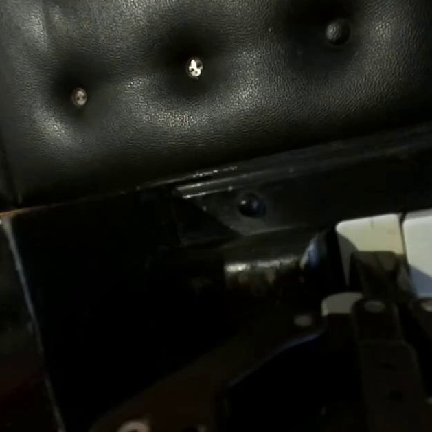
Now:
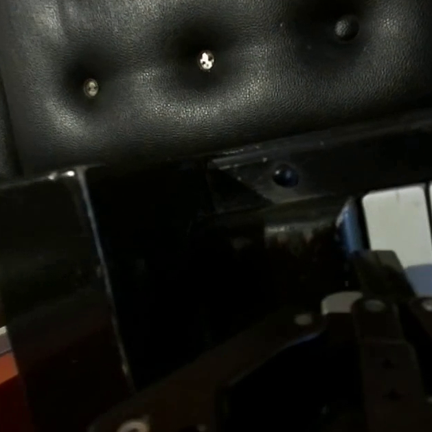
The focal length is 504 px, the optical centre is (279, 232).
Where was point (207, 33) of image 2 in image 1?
[195, 39]
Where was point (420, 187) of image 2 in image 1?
[396, 218]
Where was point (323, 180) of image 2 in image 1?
[292, 211]
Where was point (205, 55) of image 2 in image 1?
[193, 63]
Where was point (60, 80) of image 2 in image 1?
[47, 89]
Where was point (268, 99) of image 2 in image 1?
[257, 107]
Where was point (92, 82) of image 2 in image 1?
[80, 91]
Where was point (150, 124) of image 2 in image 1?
[139, 134]
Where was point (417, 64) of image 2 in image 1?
[411, 68]
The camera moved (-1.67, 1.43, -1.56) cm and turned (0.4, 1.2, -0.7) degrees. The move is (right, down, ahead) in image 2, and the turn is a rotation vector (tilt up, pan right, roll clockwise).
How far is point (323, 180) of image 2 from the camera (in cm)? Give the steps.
Match in image 1: (292, 211)
Lens distortion: small
Without the rotation = (292, 211) rotated by (-0.4, -1.2, 0.7) degrees = (282, 215)
Disparity in x = 282 - 323 = -41 px
Pixels from centre = 282 - 279 = 3 px
Depth = (focal length · move right - pixels from centre · move ahead) / disparity = (504 · (-1.67) - 3 · (-1.56)) / (-41) = (-841.68 - (-4.68)) / (-41) = -837 / (-41) = 20.4 cm
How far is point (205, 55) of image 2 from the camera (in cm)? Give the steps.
Match in image 1: (193, 63)
Lens distortion: small
Without the rotation = (193, 63) rotated by (-0.4, -1.2, 0.7) degrees = (184, 65)
Disparity in x = 184 - 205 = -21 px
Pixels from centre = 184 - 279 = -95 px
Depth = (focal length · move right - pixels from centre · move ahead) / disparity = (504 · (-1.67) - (-95) · (-1.56)) / (-21) = (-841.68 - 148.2) / (-21) = -989.88 / (-21) = 47.1 cm
